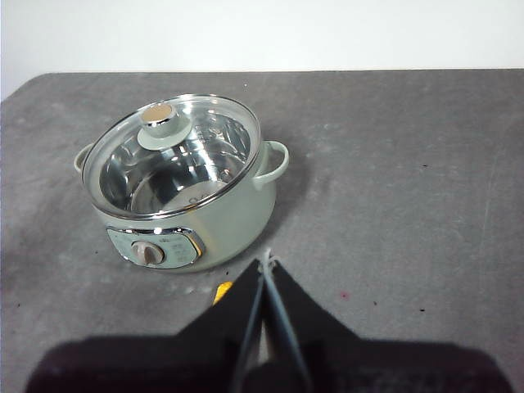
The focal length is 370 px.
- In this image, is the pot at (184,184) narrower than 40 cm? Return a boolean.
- True
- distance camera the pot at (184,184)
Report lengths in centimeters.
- That's 60 cm.
